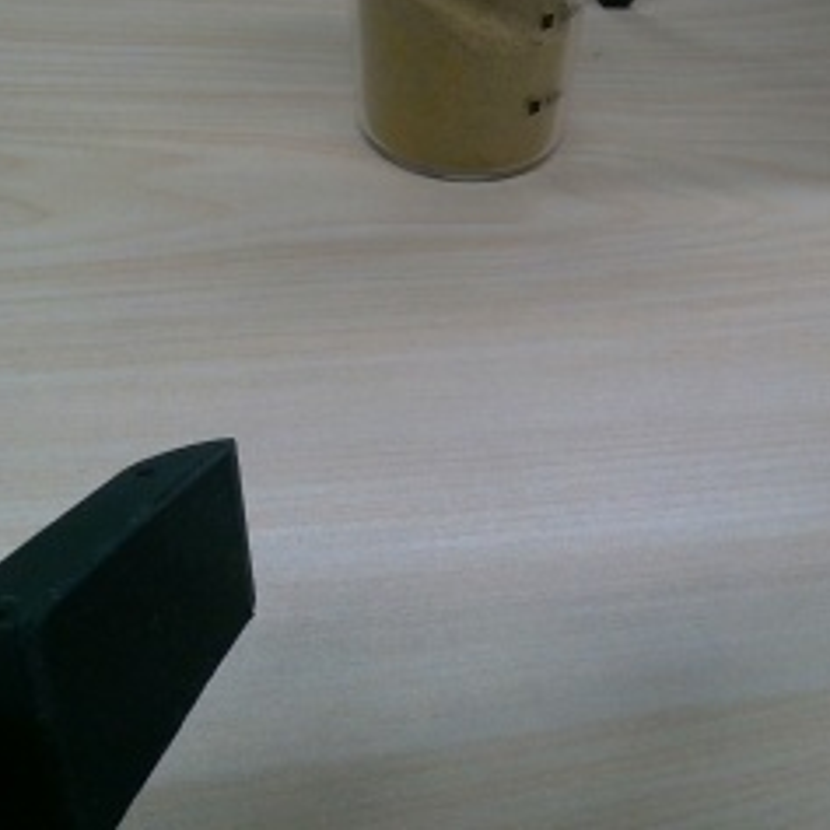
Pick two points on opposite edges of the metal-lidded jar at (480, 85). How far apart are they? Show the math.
Physical size: about 7.5 cm
Edge pixels: (362, 85), (565, 85)
Size in the image = 565 - 362 = 203 px
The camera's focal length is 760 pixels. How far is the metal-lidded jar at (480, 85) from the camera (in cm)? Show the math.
Distance = focal length * physical size / size in the image = 760 * 7.5 / 203 = 28.1 cm
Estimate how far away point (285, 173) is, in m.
0.281
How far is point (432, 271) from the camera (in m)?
0.252
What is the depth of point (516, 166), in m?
0.289
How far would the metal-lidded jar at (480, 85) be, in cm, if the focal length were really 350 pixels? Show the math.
Distance = focal length * physical size / size in the image = 350 * 7.5 / 203 = 12.9 cm
